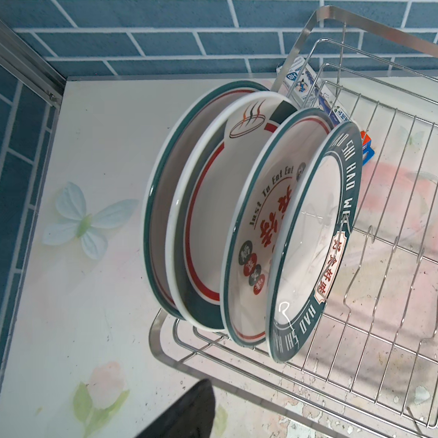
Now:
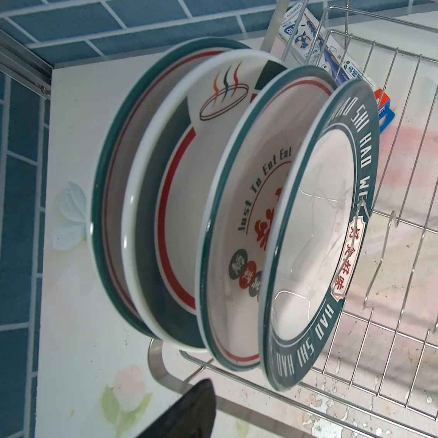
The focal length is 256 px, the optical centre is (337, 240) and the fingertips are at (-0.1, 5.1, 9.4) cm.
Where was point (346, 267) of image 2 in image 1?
[328, 274]
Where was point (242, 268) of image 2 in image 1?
[247, 257]
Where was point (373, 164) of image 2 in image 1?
[356, 188]
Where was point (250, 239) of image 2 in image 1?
[256, 234]
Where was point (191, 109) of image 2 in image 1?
[226, 129]
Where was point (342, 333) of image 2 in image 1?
[321, 336]
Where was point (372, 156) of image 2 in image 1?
[355, 182]
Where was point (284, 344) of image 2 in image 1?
[280, 327]
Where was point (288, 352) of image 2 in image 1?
[283, 333]
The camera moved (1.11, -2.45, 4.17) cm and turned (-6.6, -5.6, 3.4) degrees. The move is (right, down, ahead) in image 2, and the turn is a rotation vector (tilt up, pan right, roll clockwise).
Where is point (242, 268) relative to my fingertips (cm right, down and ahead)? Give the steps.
Same point in image 1: (247, 257)
Lens distortion: small
Without the rotation = (247, 257) rotated by (6.6, 5.6, -3.4) degrees = (275, 232)
Disparity in y = 232 - 268 = -36 px
Pixels from centre = 232 - 240 = -8 px
Depth = (focal length * move down - pixels from centre * move ahead) / disparity = (256 * (-2.45) - (-8) * 4.17) / (-36) = (-627.2 - (-33.36)) / (-36) = -593.84 / (-36) = 16.5 cm
Right of the camera ≈ -6.2 cm
Down from the camera ≈ 1.6 cm
From the fingertips = (right, down, depth) - fingertips = (-6.2, 1.6, 16.5) - (-0.1, 5.1, 9.4) = (-6.1, -3.5, 7.1) cm
Would closing now pinch that exact spot? no
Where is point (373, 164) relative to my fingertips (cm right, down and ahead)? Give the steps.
Same point in image 1: (356, 188)
Lens distortion: small, but non-square pixels can throw off triangulation
Estimated depth ≈ 23.8 cm
Right of the camera ≈ 3.3 cm
Down from the camera ≈ -6.6 cm
From the fingertips = (right, down, depth) - fingertips = (3.3, -6.6, 23.8) - (-0.1, 5.1, 9.4) = (3.4, -11.7, 14.4) cm
Would closing now pinch that exact spot? no
